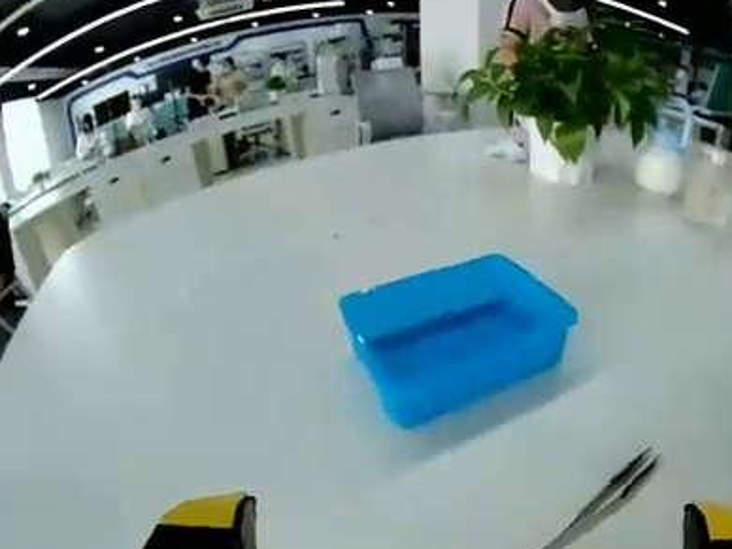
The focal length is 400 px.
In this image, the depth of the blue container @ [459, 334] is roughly 0.361 m.
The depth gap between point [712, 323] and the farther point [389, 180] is 0.487 m.
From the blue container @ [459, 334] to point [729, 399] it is 0.263 m.
